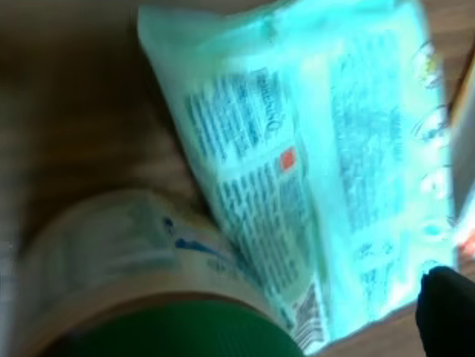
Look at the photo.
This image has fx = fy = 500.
Operator: If a sonar at the camera pinged, whose echo would come back first, the teal packet @ (302, 85) or the green lid @ (206, 342)?
a. the teal packet
b. the green lid
Robot: b. the green lid
Operator: If this photo were turned upside down, which would then appear lower in it: the green lid @ (206, 342) or the teal packet @ (302, 85)?
a. the green lid
b. the teal packet
Robot: b. the teal packet
Operator: In the camera image, is it false that the teal packet @ (302, 85) isn't on the green lid @ (206, 342)'s left?
a. yes
b. no
Robot: b. no
Operator: If the wrist camera rolled 180 degrees about its lens axis, on which side of the teal packet @ (302, 85) would the green lid @ (206, 342) appear, right or left?
a. right
b. left
Robot: a. right
Operator: For a time-of-flight sensor at the lens, would the teal packet @ (302, 85) or the green lid @ (206, 342) return its echo earlier? Choose the teal packet @ (302, 85) or the green lid @ (206, 342).
a. the green lid
b. the teal packet
Robot: a. the green lid
